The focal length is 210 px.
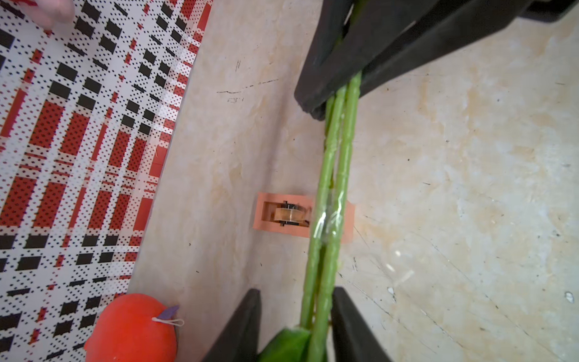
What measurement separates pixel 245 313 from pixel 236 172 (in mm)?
304

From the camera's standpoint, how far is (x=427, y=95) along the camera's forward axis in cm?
25.6

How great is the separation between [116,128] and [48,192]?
14.2cm

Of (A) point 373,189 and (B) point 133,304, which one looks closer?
(A) point 373,189

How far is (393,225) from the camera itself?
24.3 centimetres

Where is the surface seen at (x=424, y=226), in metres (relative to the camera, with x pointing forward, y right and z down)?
(0.229, 0.150, 0.047)

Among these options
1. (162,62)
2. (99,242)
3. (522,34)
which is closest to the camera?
(522,34)

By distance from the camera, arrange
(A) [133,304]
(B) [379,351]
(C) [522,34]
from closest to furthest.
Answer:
(B) [379,351] → (C) [522,34] → (A) [133,304]

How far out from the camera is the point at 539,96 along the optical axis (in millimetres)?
209

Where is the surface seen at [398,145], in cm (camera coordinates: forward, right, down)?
(25.8, 13.6, -4.1)

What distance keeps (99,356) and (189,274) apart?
0.13 m

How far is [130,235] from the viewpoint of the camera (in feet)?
1.50

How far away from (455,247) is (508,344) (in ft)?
0.27

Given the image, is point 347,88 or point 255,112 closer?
point 347,88

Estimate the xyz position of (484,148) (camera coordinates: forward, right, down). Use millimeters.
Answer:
(219, 210, -32)

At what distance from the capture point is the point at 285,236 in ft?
0.98

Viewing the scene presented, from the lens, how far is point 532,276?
0.606ft

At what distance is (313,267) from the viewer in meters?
0.08

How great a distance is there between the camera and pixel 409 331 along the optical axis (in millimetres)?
216

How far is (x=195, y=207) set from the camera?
0.39m

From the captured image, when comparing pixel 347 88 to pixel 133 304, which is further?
pixel 133 304

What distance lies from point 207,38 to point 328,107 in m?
0.53

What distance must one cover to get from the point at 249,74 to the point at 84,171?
33.7 centimetres
